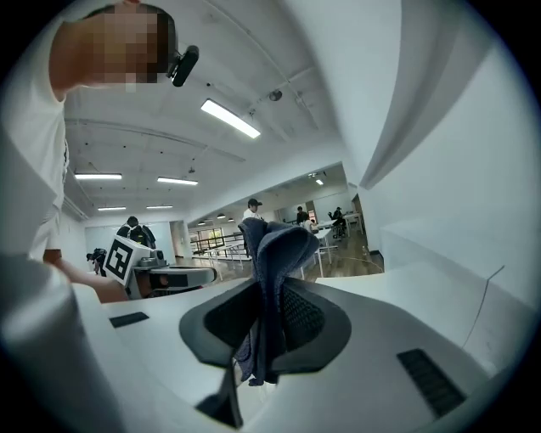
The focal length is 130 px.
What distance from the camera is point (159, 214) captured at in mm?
4725

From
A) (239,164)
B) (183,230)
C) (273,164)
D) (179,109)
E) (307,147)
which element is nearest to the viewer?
(179,109)

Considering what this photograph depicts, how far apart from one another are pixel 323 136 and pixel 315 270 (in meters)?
3.149

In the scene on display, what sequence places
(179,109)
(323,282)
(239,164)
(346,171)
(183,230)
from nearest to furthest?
(323,282)
(179,109)
(346,171)
(239,164)
(183,230)

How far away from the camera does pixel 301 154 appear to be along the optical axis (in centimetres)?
308.8

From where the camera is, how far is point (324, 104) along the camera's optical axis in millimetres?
1923

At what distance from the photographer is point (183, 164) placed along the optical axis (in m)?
3.579

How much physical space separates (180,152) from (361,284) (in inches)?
175.65

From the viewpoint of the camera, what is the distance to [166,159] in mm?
3035

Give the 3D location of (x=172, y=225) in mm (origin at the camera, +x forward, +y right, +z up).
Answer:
(5108, -4554, -435)

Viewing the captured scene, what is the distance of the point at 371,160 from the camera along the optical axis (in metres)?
1.024

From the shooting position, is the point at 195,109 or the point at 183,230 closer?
the point at 195,109

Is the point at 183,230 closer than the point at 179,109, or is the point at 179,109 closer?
the point at 179,109

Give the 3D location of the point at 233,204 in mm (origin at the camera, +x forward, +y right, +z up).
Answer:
(4661, -1366, 460)

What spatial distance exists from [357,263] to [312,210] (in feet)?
10.495

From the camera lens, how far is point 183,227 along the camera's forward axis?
16.120ft

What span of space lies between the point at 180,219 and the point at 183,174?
2.166 m

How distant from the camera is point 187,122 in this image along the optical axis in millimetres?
2007

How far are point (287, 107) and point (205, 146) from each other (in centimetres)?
226.6

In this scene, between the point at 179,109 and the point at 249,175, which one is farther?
the point at 249,175

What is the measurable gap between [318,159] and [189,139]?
319.8 centimetres

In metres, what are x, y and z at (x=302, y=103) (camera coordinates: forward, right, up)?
(1.820, 0.593, 2.043)

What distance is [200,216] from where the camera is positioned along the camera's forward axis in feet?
17.700
